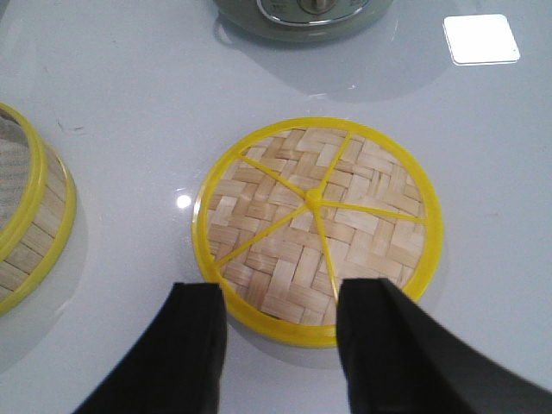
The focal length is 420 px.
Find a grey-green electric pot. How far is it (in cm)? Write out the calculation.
Location: (291, 21)
Edge pixels: (232, 20), (374, 20)
Size in the image = 374 - 232 = 142 px
Actual size: about 16.3 cm
Distance = focal length * actual size / size in the image = 420 * 16.3 / 142 = 48.2 cm
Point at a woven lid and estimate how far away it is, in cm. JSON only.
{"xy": [315, 203], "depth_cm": 36.1}
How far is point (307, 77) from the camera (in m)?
0.488
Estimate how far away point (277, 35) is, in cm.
48.1
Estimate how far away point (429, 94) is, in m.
0.464
